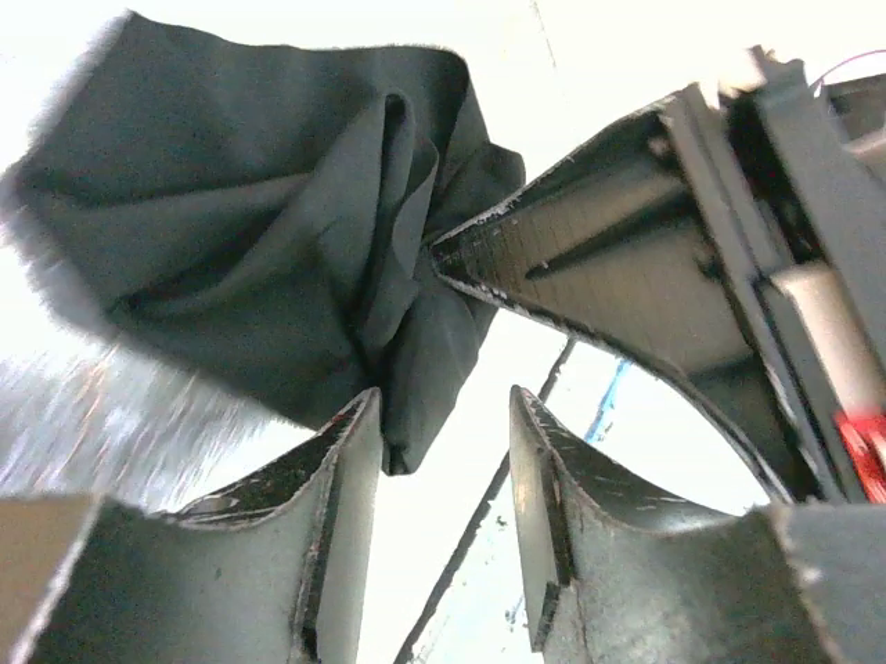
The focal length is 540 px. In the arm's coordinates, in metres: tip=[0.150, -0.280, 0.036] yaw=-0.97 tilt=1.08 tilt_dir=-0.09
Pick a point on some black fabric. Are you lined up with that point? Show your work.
Black fabric: at (247, 199)
Where the gripper would land if lowered vertically: (397, 391)
Error right in the picture ≈ -0.043 m
Error up in the picture ≈ 0.052 m
Picture right, in the arm's axes = (cos(yaw), sin(yaw)) = (cos(-0.97), sin(-0.97)) = (0.565, -0.825)
Picture up, in the arm's axes = (-sin(yaw), cos(yaw)) = (0.825, 0.565)
Move = error right * picture right + error up * picture up = -0.043 * (0.565, -0.825) + 0.052 * (0.825, 0.565) = (0.019, 0.065) m
Target = tip + move = (0.150, -0.280) + (0.019, 0.065) = (0.169, -0.215) m
Distance to move = sqrt(0.019^2 + 0.065^2) = 0.068 m
Lined up (within 0.02 m)? 0.068 >= 0.02, so no
